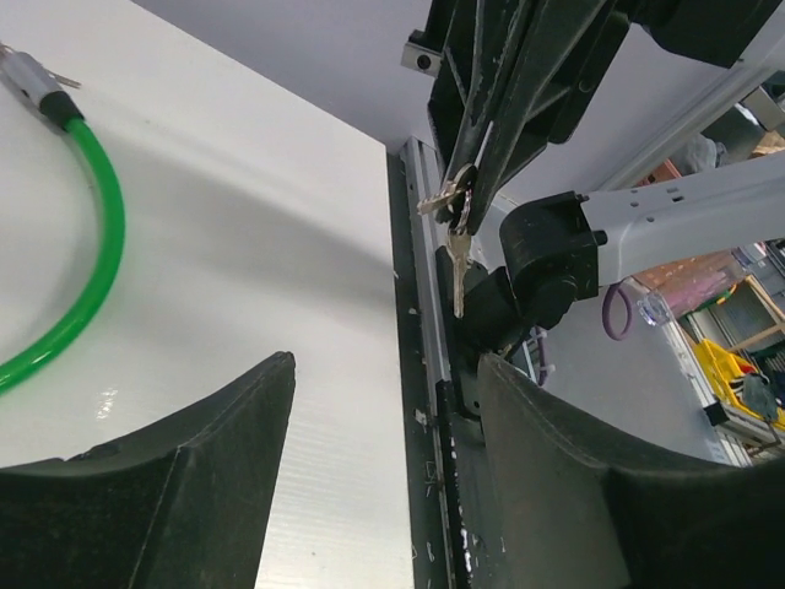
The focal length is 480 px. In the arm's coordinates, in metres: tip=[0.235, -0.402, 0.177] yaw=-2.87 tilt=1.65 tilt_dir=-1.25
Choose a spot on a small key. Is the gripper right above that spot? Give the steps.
Small key: pixel (459, 242)
Spot straight below the gripper: (213, 524)
Offset right in the picture ≈ 0.003 m
Offset up in the picture ≈ 0.023 m
Picture right, in the arm's axes = (cos(yaw), sin(yaw)) = (cos(-2.87), sin(-2.87)) = (-0.963, -0.268)
Picture up, in the arm's axes = (-sin(yaw), cos(yaw)) = (0.268, -0.963)
Move = offset right · picture right + offset up · picture up = 0.003 · (-0.963, -0.268) + 0.023 · (0.268, -0.963) = (0.003, -0.023) m
New position = tip + move = (0.235, -0.402) + (0.003, -0.023) = (0.238, -0.425) m
Distance to move = √(0.003² + (-0.023)²) = 0.023 m
Lined up (within 0.02 m)? 0.023 ≥ 0.02, so no
